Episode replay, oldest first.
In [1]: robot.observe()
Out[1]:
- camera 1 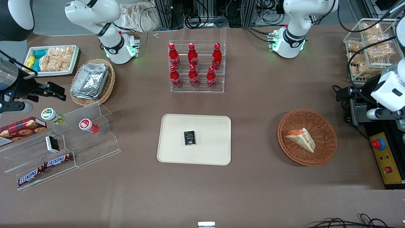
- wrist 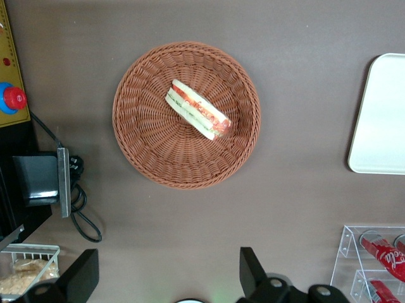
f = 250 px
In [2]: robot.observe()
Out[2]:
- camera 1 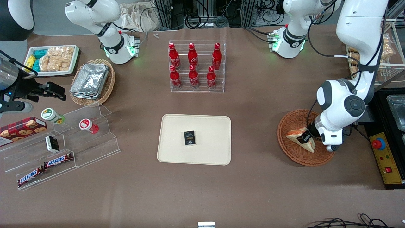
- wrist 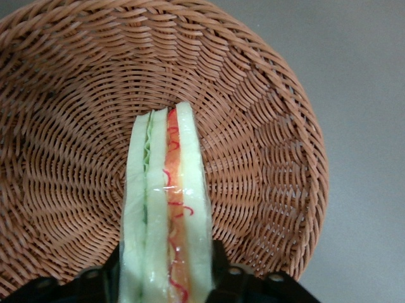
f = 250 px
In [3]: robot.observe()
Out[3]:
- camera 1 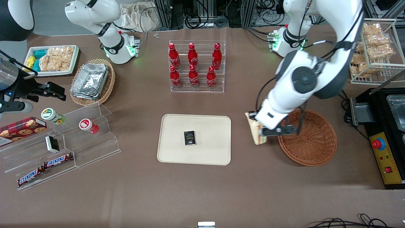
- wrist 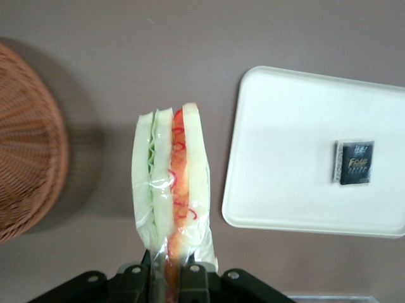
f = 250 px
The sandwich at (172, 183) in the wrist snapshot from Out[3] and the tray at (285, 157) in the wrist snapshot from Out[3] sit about 319 mm from each other.
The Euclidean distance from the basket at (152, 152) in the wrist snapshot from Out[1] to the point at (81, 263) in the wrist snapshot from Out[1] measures 436 mm.
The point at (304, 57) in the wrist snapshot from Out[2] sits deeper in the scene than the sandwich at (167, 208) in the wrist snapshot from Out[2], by 84 mm.
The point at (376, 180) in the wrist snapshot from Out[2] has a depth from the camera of 253 mm.
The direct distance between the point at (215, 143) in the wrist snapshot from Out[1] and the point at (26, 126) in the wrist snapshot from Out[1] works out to 399 mm.
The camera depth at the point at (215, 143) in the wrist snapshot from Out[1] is 542 mm.
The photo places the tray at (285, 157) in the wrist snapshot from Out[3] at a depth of 414 mm.
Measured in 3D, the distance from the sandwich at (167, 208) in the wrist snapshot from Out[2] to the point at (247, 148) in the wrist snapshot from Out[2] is 104 mm.
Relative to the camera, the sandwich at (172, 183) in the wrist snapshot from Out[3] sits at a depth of 136 mm.
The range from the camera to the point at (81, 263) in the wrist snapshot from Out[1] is 120 mm.
